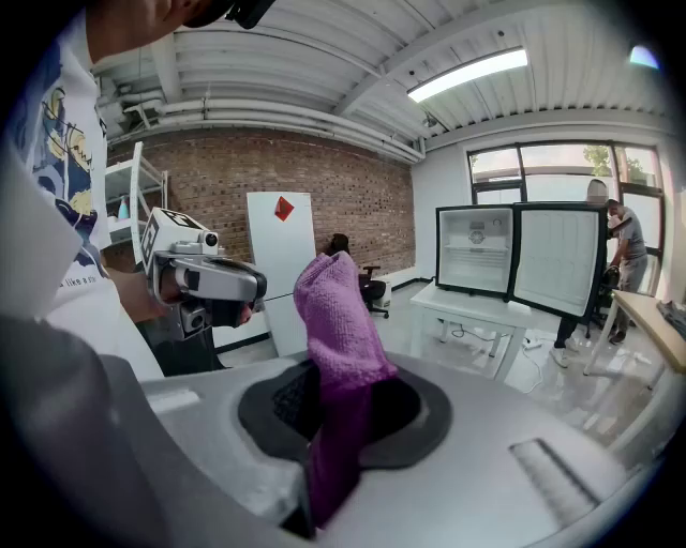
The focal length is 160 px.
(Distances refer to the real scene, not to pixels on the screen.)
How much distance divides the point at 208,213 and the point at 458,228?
2.057 meters

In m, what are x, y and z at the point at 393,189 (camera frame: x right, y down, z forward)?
(0.855, -1.451, 2.611)

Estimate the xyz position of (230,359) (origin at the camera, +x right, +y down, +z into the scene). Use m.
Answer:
(-1.117, 0.851, 1.280)

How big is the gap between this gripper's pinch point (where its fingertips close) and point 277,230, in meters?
1.189

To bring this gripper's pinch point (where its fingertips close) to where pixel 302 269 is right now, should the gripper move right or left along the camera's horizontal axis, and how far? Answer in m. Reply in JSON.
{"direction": "left", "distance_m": 0.342}

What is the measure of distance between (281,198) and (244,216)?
639mm

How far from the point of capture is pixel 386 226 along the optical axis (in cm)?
260.4

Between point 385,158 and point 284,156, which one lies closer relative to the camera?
point 284,156

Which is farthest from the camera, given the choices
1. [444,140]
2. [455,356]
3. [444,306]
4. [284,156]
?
[444,140]

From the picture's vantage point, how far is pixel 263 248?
1.080m

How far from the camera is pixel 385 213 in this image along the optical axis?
255.4 cm

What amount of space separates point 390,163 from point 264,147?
2.087 meters

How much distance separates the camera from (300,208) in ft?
3.994

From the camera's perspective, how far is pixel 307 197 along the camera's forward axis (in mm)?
1238

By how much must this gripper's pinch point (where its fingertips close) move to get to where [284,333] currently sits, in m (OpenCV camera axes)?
(-0.498, 0.458, 1.149)

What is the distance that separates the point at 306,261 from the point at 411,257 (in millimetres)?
2499

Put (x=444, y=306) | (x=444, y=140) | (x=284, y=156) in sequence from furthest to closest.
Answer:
(x=444, y=140), (x=284, y=156), (x=444, y=306)

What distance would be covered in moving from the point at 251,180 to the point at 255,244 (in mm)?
912

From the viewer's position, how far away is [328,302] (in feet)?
0.323

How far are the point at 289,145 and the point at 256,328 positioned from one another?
2132 mm

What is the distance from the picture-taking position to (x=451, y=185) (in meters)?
2.376

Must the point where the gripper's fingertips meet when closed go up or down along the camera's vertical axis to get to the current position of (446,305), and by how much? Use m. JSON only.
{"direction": "down", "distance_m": 0.098}

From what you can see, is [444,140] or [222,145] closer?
[222,145]

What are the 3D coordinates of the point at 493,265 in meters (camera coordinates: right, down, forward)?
(0.857, -0.036, 0.745)

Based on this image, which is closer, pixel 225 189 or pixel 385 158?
pixel 225 189

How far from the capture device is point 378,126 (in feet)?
6.528

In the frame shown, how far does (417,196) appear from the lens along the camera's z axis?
2.923 meters
